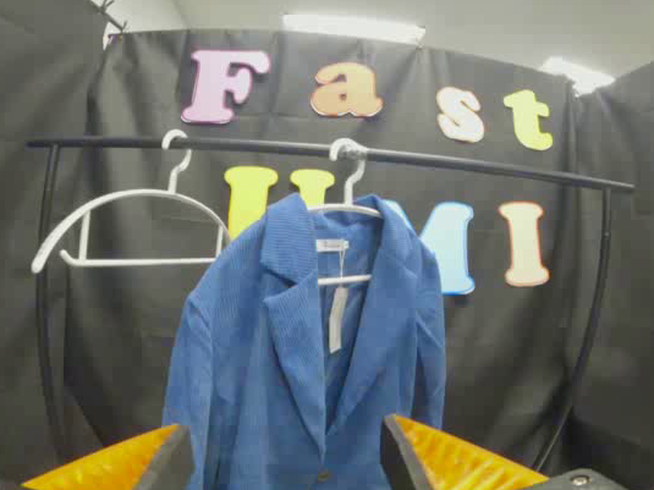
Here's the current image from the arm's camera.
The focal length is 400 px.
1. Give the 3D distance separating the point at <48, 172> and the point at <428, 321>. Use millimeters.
Around 648 mm
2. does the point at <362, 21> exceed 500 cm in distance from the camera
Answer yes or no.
No
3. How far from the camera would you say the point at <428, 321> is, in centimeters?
Around 55.6 cm
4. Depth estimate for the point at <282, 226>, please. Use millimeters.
Around 405 mm
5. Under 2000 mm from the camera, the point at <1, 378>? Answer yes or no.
Yes
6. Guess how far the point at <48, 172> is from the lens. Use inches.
Around 19.4 in
